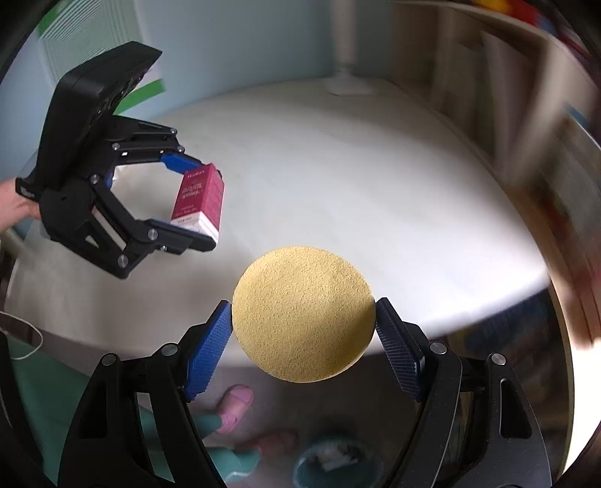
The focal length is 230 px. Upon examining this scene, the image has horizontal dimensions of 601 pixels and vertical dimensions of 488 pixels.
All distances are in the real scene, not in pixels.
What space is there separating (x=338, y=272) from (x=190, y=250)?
7.44 inches

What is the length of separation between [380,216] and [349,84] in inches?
17.58

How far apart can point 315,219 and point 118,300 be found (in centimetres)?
26.4

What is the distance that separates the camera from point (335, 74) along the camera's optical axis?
50.6 centimetres

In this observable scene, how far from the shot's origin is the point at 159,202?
0.966ft

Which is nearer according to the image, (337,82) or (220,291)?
(220,291)

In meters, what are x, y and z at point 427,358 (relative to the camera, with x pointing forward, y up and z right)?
(0.066, -0.040, 0.045)

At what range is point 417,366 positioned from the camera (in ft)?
0.207

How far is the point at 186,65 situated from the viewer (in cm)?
45.6

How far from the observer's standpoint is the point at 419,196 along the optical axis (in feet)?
0.840

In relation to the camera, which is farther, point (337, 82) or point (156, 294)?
point (337, 82)

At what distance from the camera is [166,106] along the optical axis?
0.546m

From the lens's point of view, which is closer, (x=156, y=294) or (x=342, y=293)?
(x=342, y=293)

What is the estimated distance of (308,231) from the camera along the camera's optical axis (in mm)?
241

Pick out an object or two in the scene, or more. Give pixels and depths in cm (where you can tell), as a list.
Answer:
- round yellow sponge [304,313]: 11.1 cm
- pink slipper [235,409]: 69.4 cm
- round teal bin [335,464]

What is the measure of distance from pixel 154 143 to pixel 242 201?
5.57 inches

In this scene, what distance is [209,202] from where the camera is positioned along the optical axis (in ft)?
0.505

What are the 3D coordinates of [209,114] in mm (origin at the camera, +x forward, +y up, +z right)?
(462, 318, -226)
